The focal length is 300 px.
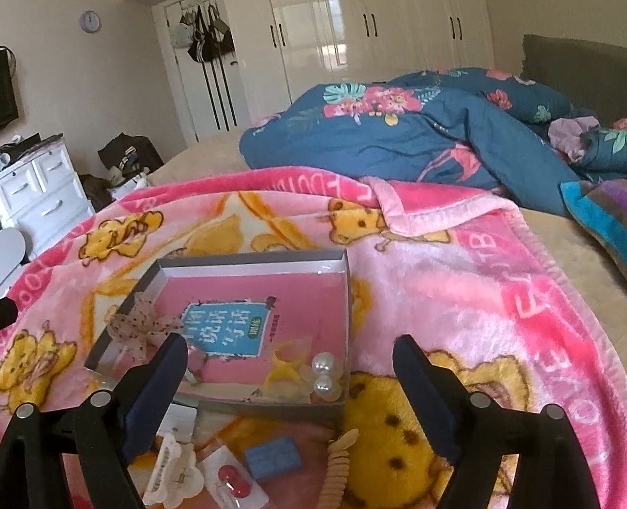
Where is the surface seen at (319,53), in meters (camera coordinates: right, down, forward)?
(0.086, -1.737, 2.140)

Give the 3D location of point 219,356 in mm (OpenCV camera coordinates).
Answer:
(-107, 117, 314)

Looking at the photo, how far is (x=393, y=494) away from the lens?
0.171 metres

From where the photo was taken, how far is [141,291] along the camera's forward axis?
0.389 metres

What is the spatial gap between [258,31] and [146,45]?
1312 mm

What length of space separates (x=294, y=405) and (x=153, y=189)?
2.479 ft

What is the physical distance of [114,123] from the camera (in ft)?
6.314

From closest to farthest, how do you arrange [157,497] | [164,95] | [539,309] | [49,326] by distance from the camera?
[157,497] < [539,309] < [49,326] < [164,95]

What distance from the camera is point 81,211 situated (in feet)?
4.166

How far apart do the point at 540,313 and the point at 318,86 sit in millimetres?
718

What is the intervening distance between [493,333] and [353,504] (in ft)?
0.761

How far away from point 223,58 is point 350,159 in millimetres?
3032

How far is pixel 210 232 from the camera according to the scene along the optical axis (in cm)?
55.7

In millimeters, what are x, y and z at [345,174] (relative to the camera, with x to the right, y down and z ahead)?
(63, -156, 566)

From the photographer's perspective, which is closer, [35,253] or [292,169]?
[292,169]

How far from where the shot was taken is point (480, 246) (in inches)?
16.43

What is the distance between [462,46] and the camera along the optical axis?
193.2 centimetres

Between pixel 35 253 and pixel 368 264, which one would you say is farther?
pixel 35 253

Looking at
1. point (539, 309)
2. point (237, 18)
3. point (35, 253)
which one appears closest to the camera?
point (539, 309)

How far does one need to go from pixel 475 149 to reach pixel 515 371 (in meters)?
0.461

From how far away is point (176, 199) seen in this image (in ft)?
2.144

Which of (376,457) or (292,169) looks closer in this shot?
(376,457)

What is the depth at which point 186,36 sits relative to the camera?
2.365 meters
